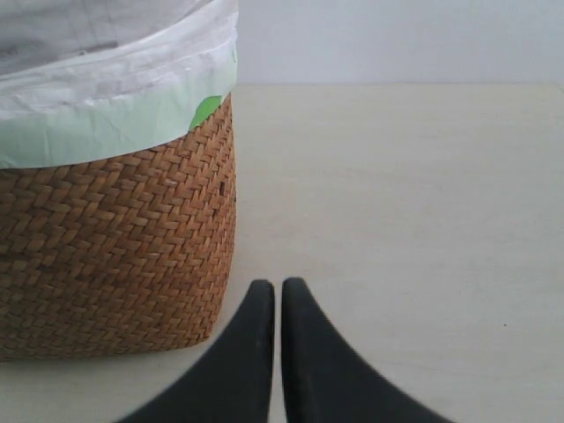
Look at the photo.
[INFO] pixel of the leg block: Not in the image
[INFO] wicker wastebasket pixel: (115, 248)
